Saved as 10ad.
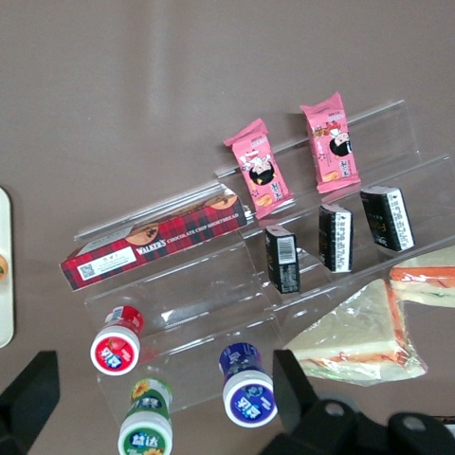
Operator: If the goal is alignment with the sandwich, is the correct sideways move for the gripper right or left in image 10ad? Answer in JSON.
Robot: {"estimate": "right"}
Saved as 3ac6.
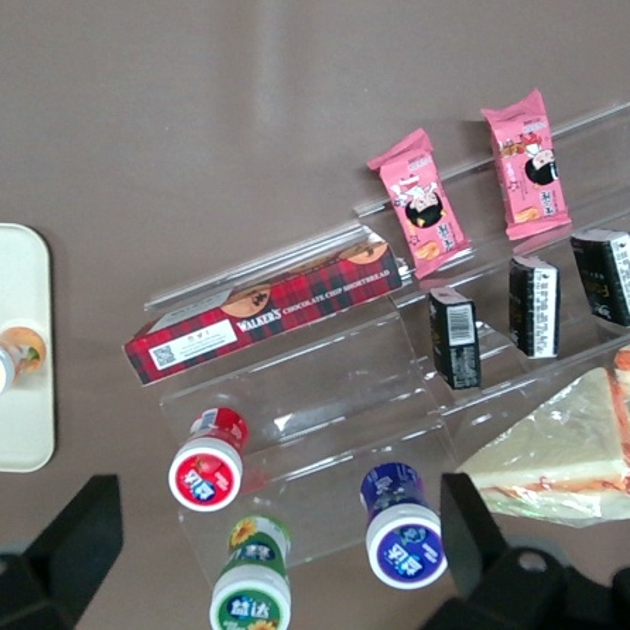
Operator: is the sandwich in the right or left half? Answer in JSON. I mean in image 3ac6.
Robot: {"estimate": "right"}
